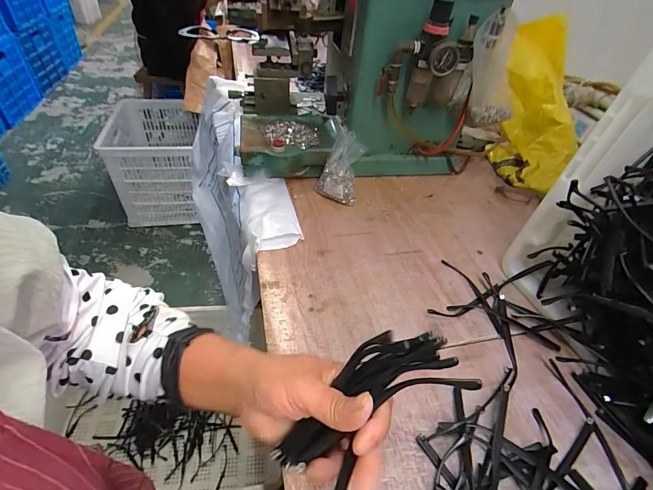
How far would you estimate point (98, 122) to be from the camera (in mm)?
2232

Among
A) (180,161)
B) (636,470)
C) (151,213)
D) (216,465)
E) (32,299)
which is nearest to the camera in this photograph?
(32,299)

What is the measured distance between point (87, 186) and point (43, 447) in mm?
1986

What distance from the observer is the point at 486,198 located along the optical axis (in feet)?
2.16

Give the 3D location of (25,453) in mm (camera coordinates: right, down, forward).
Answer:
(-164, 114, 186)

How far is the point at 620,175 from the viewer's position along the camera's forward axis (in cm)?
38.1

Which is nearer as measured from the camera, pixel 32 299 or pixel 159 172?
pixel 32 299

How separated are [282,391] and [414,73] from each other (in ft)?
1.64

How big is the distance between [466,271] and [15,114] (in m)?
2.82

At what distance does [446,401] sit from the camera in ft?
1.20

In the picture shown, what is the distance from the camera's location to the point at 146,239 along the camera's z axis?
5.023ft

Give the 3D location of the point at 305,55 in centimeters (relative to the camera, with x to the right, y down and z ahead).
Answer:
(-4.3, -38.4, 68.8)

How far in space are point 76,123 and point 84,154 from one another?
44.9cm

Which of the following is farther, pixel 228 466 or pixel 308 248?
pixel 228 466

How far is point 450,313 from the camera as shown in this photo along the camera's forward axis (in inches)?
17.79

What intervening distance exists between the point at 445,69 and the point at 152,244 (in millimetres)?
1428

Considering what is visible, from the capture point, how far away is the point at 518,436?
0.35m

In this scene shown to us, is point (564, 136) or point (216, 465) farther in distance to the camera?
point (216, 465)

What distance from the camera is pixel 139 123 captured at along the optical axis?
5.636 ft

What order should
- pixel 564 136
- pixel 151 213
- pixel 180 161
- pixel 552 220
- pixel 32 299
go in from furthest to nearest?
pixel 151 213, pixel 180 161, pixel 564 136, pixel 552 220, pixel 32 299

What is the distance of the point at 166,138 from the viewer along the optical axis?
1.81 m

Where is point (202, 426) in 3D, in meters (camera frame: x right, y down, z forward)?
(-0.357, 0.521, 0.979)

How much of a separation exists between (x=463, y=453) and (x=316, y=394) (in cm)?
21.1
